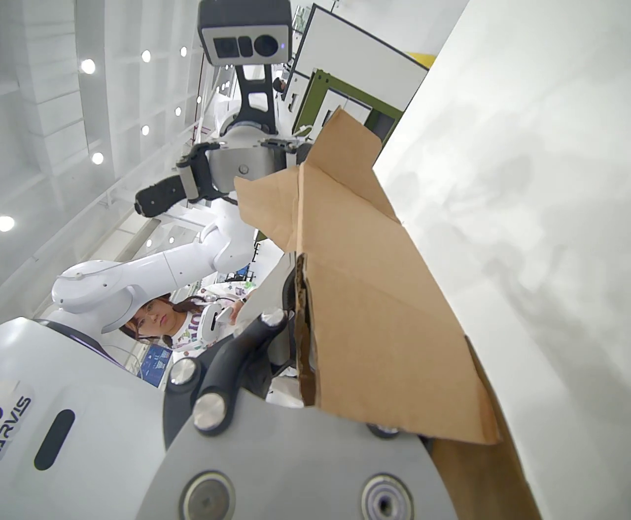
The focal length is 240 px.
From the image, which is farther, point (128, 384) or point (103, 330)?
point (103, 330)

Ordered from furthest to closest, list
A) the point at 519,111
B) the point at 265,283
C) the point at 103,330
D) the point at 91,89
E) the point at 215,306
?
the point at 91,89
the point at 215,306
the point at 103,330
the point at 519,111
the point at 265,283

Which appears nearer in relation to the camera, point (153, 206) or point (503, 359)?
point (153, 206)

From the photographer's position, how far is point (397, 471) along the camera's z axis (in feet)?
0.159

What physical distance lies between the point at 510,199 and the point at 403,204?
6.97 inches

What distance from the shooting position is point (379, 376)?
0.217 feet

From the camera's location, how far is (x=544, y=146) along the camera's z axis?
201mm

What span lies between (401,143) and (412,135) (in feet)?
0.115

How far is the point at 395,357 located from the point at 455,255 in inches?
9.69

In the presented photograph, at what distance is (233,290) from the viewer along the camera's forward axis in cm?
100.6

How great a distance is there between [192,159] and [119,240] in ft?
19.872

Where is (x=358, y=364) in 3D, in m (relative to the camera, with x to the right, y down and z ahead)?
(0.014, 0.034, 0.066)

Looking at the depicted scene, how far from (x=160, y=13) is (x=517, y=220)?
696.0cm

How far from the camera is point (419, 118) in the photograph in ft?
1.322

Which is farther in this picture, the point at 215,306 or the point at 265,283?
the point at 215,306

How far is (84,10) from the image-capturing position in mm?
3058

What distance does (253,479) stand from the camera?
48 mm

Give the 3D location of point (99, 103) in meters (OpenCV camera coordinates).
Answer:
(-3.759, -2.538, 3.885)

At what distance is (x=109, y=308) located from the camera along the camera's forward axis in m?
0.432

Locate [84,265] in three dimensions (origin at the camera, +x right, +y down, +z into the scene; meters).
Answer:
(-0.436, 0.038, 0.427)

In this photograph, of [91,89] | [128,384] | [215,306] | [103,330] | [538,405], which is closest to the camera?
[538,405]

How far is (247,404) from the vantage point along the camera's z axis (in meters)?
0.060

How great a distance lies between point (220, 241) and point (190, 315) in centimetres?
60.8
